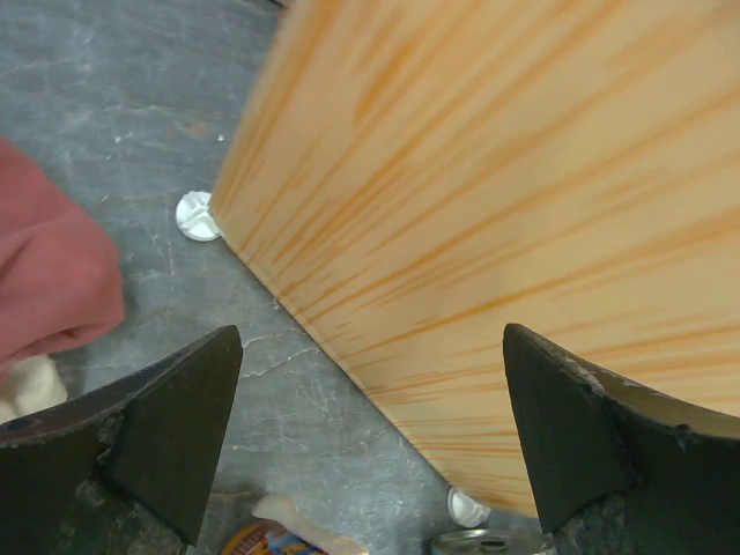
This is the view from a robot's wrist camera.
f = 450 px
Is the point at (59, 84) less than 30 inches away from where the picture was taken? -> Yes.
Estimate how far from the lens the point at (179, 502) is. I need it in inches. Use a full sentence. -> From where the picture was taken, the point at (179, 502) is about 4.1 inches away.
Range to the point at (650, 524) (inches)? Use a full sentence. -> The camera sees the point at (650, 524) at a depth of 2.6 inches.
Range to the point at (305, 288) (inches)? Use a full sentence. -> The z-distance from the camera to the point at (305, 288) is 11.5 inches.
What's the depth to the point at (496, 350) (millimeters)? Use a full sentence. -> The estimated depth of the point at (496, 350) from the camera is 214 millimeters.
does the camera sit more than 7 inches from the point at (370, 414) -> Yes.
